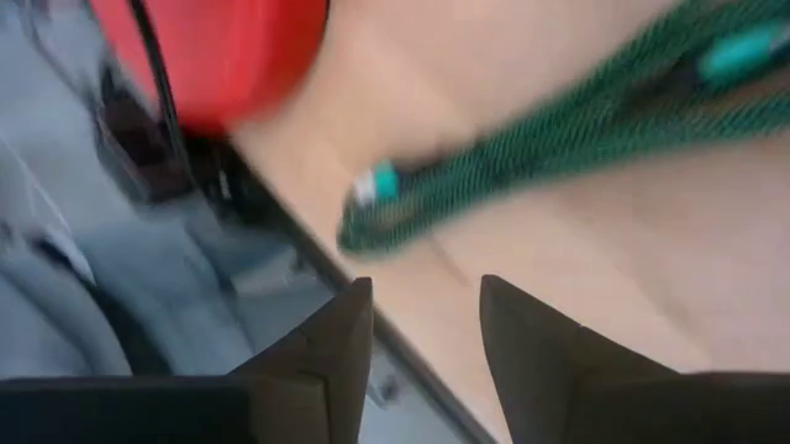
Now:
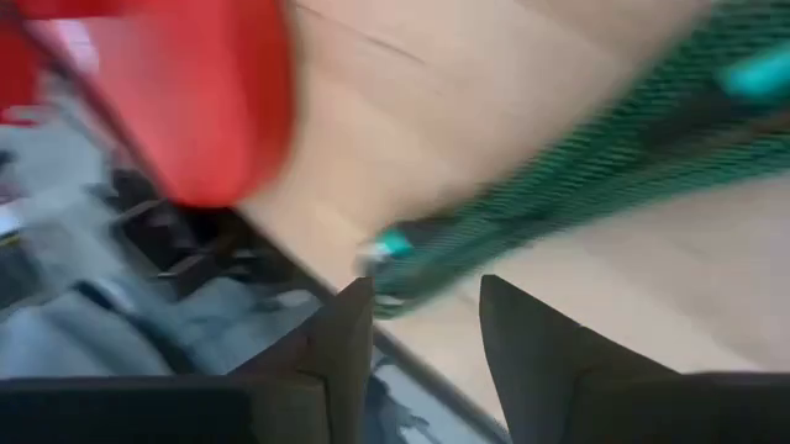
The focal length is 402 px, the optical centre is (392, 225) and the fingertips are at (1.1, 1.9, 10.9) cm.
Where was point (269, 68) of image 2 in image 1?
out of view
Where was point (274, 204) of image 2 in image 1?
[271, 136]
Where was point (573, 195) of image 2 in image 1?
[559, 150]
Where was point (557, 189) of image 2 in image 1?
[546, 142]
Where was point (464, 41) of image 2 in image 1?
out of view
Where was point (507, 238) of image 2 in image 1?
[490, 190]
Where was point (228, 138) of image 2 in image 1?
[245, 56]
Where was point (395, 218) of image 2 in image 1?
[388, 159]
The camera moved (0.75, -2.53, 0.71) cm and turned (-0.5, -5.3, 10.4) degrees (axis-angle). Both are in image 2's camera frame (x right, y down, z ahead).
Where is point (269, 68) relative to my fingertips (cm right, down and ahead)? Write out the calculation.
Match in image 1: out of view, so can't triangulate
Depth ≈ 13.2 cm
Right of the camera = (x - centre x) * depth / focal length = (269 - 392) * 13.2 / 402 = -4.0 cm
Down from the camera = (y - centre y) * depth / focal length = (68 - 225) * 13.2 / 402 = -5.2 cm
From the fingertips = (right, down, depth) - fingertips = (-4.0, -5.2, 13.2) - (1.1, 1.9, 10.9) = (-5.1, -7.1, 2.3) cm
Would closing now pinch that exact spot? no
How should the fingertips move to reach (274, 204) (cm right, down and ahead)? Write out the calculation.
Match in image 1: (271, 136)
Lens distortion: small
With the camera's turn undone = (271, 136) rotated by (0.5, 5.3, -10.4) degrees = (296, 154)
Parallax in y = 154 - 204 = -50 px
Pixels from centre = 154 - 225 = -71 px
Depth = (focal length * move down - pixels from centre * move ahead) / parallax = (402 * (-2.53) - (-71) * 0.71) / (-50) = (-1017.06 - (-50.41)) / (-50) = -966.65 / (-50) = 19.3 cm
Right of the camera = (x - centre x) * depth / focal length = (274 - 392) * 19.3 / 402 = -5.7 cm
Down from the camera = (y - centre y) * depth / focal length = (204 - 225) * 19.3 / 402 = -1.0 cm
From the fingertips = (right, down, depth) - fingertips = (-5.7, -1.0, 19.3) - (1.1, 1.9, 10.9) = (-6.8, -2.9, 8.4) cm
Would closing now pinch that exact spot? no
